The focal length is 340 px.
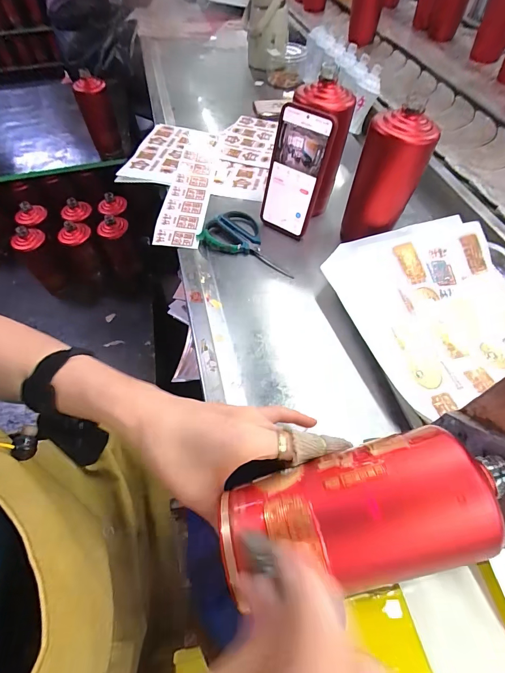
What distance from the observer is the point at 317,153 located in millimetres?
461

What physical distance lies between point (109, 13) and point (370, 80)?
3.490 feet

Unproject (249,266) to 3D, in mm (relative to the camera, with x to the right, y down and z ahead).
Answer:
(-5, -104, 508)

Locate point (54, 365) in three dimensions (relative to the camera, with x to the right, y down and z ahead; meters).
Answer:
(-0.169, 0.024, 0.292)

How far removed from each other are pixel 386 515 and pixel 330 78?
0.513 meters

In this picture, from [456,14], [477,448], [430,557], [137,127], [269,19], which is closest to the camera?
[430,557]

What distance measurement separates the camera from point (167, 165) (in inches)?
25.58

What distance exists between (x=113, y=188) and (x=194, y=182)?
21.24 inches

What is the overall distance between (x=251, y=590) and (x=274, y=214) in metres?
0.495

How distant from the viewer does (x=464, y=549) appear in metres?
0.210

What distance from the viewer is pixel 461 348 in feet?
1.407

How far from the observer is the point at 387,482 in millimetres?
213

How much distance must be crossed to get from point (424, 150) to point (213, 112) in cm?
113.5

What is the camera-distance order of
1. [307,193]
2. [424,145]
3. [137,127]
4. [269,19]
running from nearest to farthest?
[424,145] → [307,193] → [269,19] → [137,127]

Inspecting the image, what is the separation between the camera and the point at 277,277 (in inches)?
19.50

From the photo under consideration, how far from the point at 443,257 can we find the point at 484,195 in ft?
0.668

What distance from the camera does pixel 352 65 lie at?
79.0 centimetres

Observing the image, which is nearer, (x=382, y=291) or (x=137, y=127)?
(x=382, y=291)

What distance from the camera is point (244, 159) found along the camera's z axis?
68.8 centimetres

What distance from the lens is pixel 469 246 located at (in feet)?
1.637

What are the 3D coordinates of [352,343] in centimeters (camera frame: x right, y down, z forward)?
(13.0, 0.8, 44.5)

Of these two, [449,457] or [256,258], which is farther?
[256,258]

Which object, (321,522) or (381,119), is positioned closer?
(321,522)
